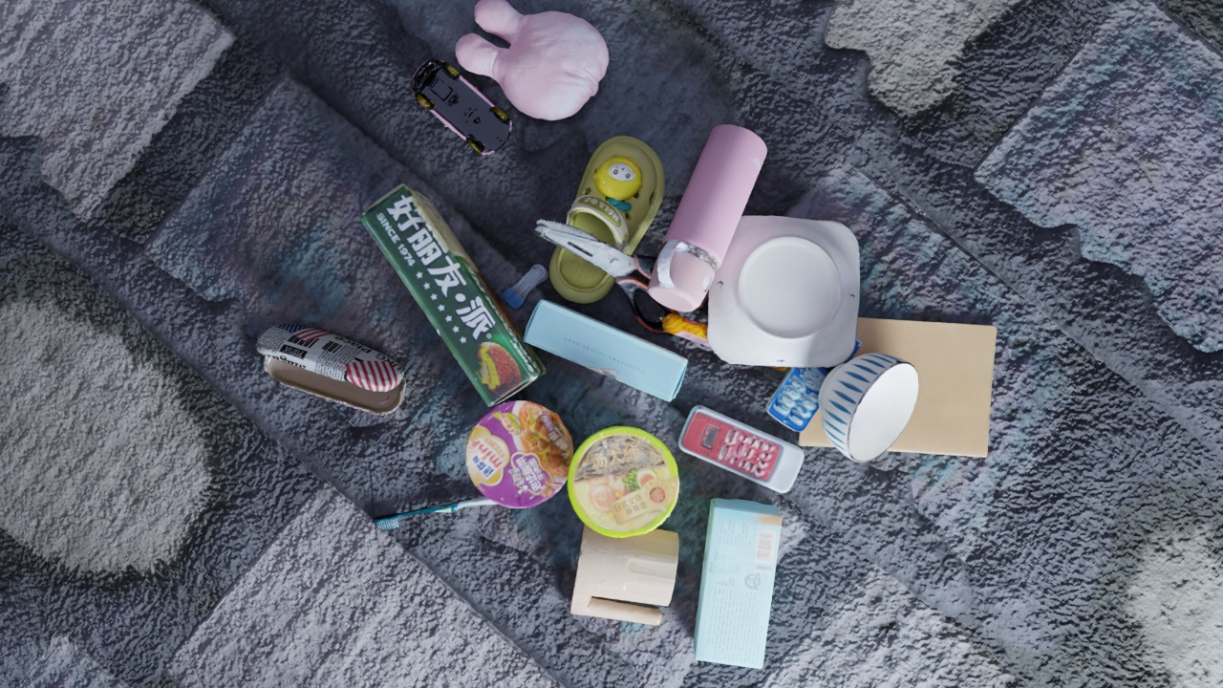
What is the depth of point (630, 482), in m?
0.87
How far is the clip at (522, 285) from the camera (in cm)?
98.0
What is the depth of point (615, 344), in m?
0.92
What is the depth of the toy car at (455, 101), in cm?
96.9
